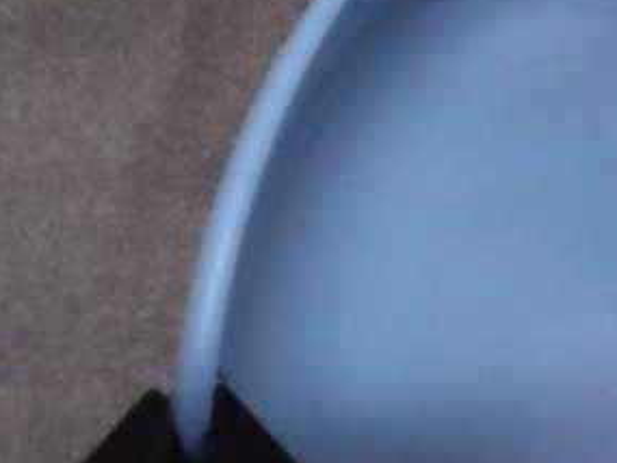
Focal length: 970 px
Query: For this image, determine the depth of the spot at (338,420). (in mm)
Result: Around 166 mm.
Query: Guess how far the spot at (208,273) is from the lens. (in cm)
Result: Around 12 cm.
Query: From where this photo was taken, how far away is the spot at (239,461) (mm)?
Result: Around 100 mm.
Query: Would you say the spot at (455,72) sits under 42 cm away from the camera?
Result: Yes.
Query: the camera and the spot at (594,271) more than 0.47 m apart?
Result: No.
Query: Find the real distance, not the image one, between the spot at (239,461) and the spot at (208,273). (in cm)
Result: Around 3 cm.
